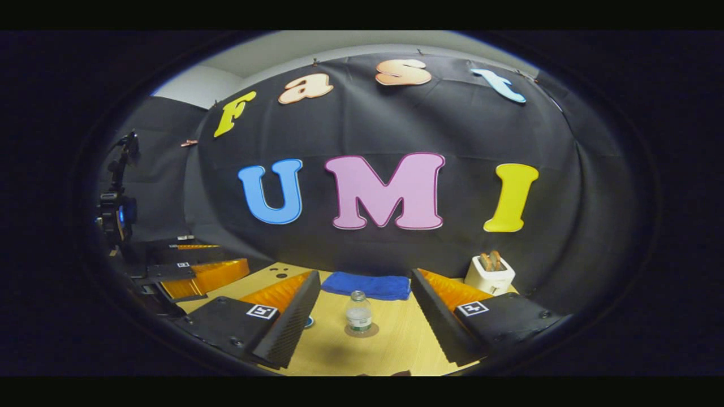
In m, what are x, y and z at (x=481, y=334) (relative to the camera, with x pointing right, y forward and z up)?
(0.052, 0.050, -0.054)

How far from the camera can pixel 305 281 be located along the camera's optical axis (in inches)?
5.00

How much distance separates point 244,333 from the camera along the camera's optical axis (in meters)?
0.052

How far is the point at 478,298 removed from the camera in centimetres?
8.8

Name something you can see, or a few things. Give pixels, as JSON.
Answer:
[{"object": "toaster", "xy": [490, 273]}, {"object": "towel", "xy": [367, 285]}, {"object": "coaster", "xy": [374, 330]}]

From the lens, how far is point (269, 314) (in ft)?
0.237

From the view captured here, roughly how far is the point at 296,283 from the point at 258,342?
74 millimetres

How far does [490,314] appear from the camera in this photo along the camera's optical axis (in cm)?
6.2

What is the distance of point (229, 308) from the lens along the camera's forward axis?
0.068 metres

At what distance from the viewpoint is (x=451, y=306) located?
0.085 m

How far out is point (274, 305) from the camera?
0.089m

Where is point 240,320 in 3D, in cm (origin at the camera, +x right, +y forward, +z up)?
(-5.4, 6.1, -5.2)

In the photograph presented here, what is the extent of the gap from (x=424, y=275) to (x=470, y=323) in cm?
7.4
